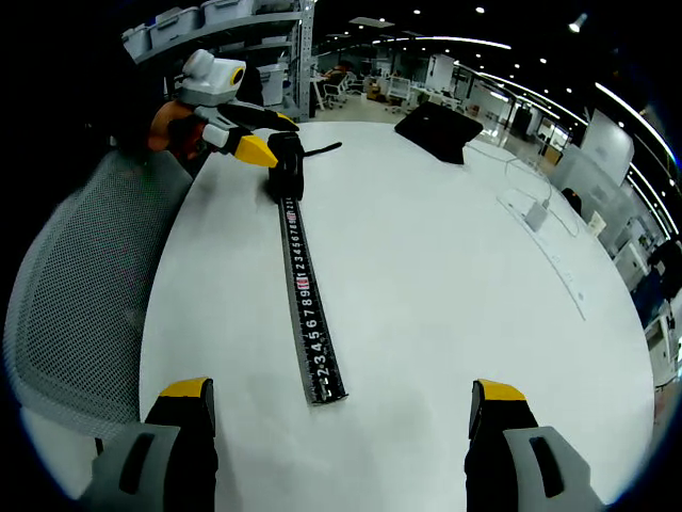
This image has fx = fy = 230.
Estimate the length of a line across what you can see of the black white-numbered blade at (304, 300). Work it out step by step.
True size: about 2.6 cm
Opposite edges: (289, 305), (318, 297)
Apparent size = sqrt((318 - 289)^2 + (305 - 297)^2) = 30 px
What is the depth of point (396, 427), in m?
0.138
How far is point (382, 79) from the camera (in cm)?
337.5
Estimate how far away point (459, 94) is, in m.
3.557
